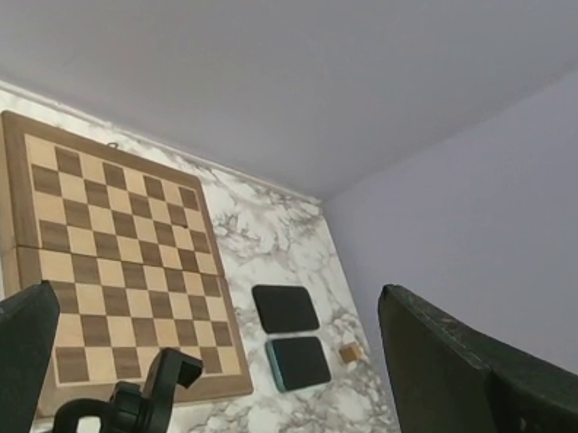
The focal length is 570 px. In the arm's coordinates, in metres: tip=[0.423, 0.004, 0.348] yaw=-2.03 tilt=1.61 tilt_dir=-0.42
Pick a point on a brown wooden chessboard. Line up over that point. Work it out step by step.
Brown wooden chessboard: at (118, 257)
Where the gripper would land: left of the picture
Gap right in the picture ≈ 0.167 m
Gap up in the picture ≈ 0.285 m
Picture right, in the arm's axes = (cos(yaw), sin(yaw)) = (cos(-2.03), sin(-2.03)) = (-0.443, -0.896)
Picture up, in the arm's axes = (-sin(yaw), cos(yaw)) = (0.896, -0.443)
Move = gap right × picture right + gap up × picture up = 0.167 × (-0.443, -0.896) + 0.285 × (0.896, -0.443) = (0.181, -0.276) m
Goal = tip + move = (0.423, 0.004) + (0.181, -0.276) = (0.604, -0.272) m
Distance to move = √(0.181² + (-0.276)²) = 0.330 m
Already lined up (within 0.02 m)? 0.330 ≥ 0.02, so no
